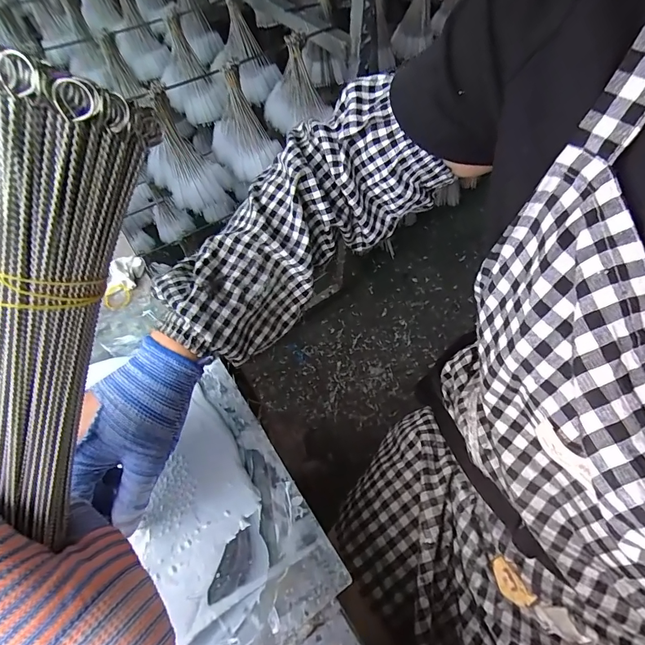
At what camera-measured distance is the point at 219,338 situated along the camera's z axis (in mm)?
296

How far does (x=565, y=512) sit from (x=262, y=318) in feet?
0.865

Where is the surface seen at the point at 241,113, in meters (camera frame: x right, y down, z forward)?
(-0.145, -0.376, 0.698)

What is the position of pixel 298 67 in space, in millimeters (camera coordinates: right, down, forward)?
(-43, -463, 706)

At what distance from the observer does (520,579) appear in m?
0.323

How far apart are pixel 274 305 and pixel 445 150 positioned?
183mm

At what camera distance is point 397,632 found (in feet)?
1.201

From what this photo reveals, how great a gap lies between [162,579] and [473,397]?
1.025 ft

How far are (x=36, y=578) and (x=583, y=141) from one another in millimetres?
314

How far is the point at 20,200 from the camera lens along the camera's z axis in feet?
0.422

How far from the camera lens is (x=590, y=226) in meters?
0.189

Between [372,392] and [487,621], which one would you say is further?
[372,392]

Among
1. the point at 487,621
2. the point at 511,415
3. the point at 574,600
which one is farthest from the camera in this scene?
the point at 487,621

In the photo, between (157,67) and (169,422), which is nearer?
(169,422)

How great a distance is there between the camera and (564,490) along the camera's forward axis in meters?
0.259

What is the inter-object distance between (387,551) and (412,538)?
0.029m

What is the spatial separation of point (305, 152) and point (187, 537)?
33.1 centimetres

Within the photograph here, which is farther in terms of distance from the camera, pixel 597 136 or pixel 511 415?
pixel 511 415

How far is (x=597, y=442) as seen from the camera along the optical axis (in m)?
0.179

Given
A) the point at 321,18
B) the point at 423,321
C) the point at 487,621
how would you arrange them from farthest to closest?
the point at 423,321 > the point at 321,18 > the point at 487,621

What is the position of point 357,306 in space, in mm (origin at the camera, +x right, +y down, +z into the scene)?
(114, -52, 1256)

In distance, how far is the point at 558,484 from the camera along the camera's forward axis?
10.38 inches

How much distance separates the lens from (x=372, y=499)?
1.390 ft
